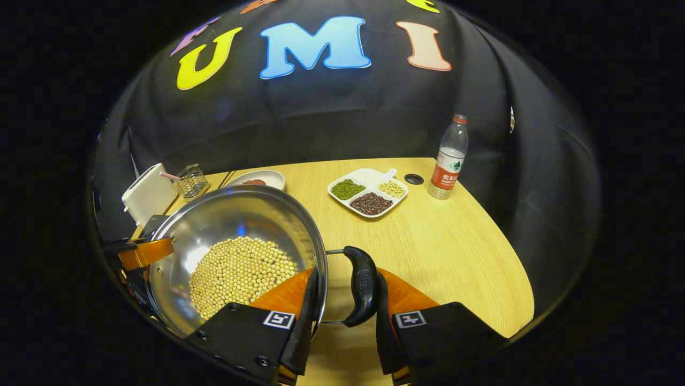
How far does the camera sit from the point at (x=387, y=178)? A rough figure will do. 45 cm from the camera.
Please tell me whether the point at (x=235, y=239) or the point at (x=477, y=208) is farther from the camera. The point at (x=477, y=208) is the more distant one.
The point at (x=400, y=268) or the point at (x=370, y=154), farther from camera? The point at (x=370, y=154) sits farther back.
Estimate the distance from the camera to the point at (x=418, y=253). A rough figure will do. The depth is 27 cm.
